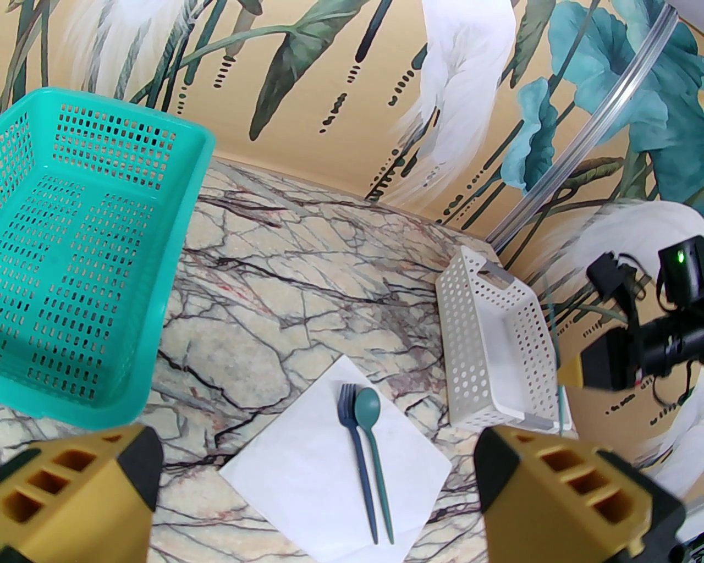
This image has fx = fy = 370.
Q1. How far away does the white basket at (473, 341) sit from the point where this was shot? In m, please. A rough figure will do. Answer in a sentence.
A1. The depth is 0.44 m.

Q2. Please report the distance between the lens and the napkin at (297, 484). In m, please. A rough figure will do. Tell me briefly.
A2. Estimated at 0.29 m.

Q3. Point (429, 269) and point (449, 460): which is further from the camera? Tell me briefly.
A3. point (429, 269)

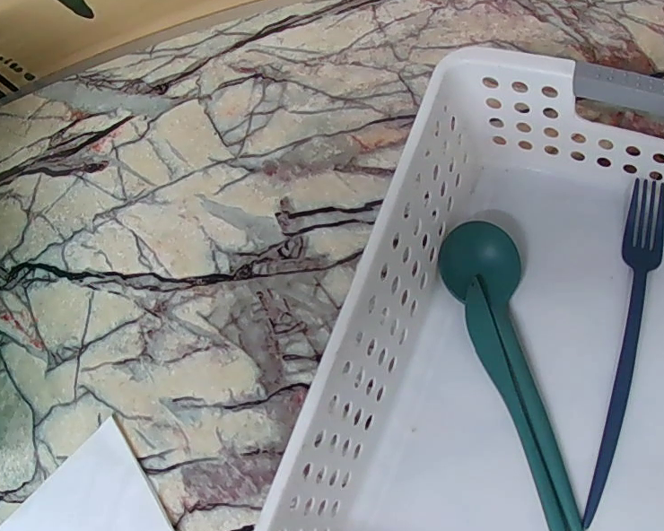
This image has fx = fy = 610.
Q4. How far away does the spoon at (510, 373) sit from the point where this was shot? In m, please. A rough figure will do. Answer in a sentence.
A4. The depth is 0.28 m.

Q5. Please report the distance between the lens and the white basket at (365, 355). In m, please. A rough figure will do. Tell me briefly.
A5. Estimated at 0.26 m.

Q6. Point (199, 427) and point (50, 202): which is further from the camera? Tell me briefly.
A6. point (50, 202)

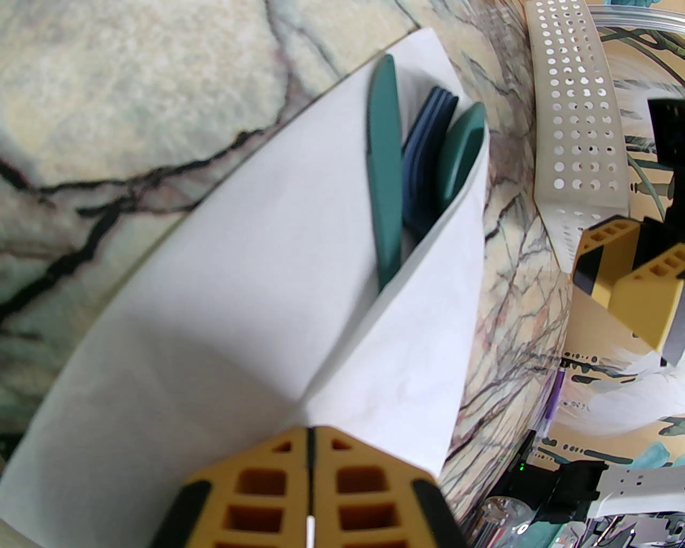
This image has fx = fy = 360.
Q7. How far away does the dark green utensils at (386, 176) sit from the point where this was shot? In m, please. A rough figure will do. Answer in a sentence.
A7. The depth is 0.10 m.

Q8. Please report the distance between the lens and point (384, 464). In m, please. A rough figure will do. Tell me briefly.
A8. Estimated at 0.07 m.

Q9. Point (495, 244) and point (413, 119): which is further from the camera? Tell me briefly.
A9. point (495, 244)

